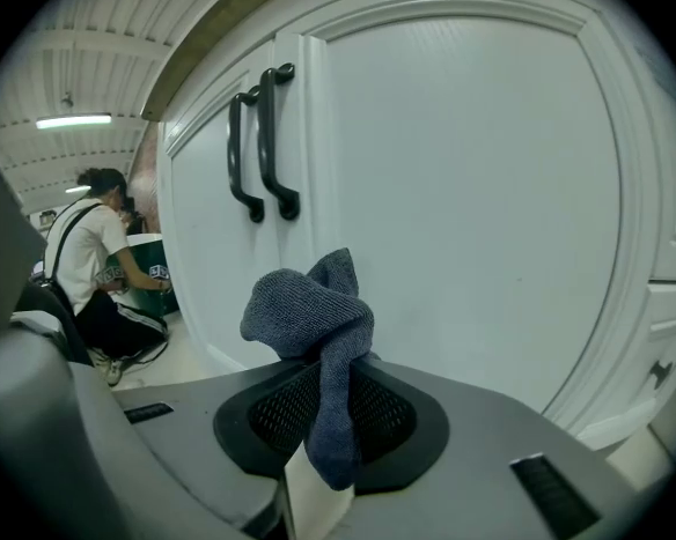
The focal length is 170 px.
Query: Quick one: depth of the handles at x=262, y=147?
Result: Depth: 3.5 inches.
Query: How far away does the cloth at x=310, y=311 sit from the point where this was shot?
Result: Its depth is about 3.4 inches.
Query: How far away from the viewer does pixel x=357, y=335 sit?
Result: It's 3.9 inches away.
Query: Checking: how far is the door at x=476, y=193 from the cloth at x=310, y=311?
Result: Approximately 4.1 inches.
Query: Distance of the door at x=476, y=193 from the lens?
Result: About 2.8 inches from the camera.
Query: Give the depth of pixel x=211, y=272 relative to the camera.
Result: 8.0 inches, roughly.
